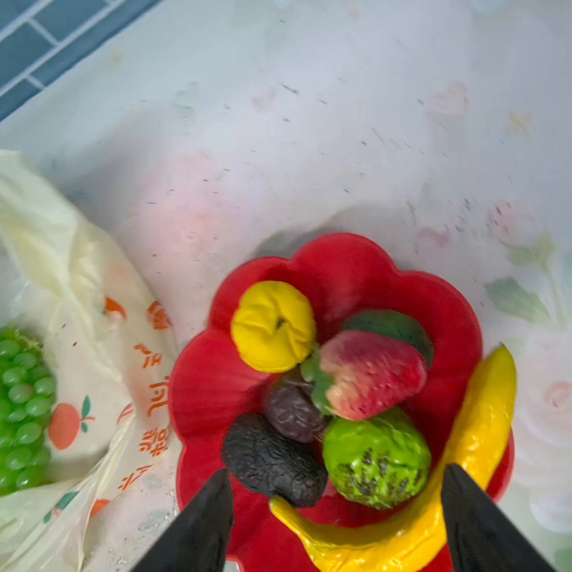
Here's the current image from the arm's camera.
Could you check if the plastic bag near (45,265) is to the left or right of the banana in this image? left
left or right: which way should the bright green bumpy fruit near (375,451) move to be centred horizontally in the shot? left
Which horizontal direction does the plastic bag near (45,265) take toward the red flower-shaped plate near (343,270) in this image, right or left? right
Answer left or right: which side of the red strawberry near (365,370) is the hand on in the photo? left
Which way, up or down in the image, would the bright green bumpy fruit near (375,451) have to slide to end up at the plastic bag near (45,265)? up
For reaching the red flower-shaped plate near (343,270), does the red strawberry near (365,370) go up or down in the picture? up
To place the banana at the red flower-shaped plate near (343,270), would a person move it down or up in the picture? up
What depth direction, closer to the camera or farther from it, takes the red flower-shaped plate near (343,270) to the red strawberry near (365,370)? closer
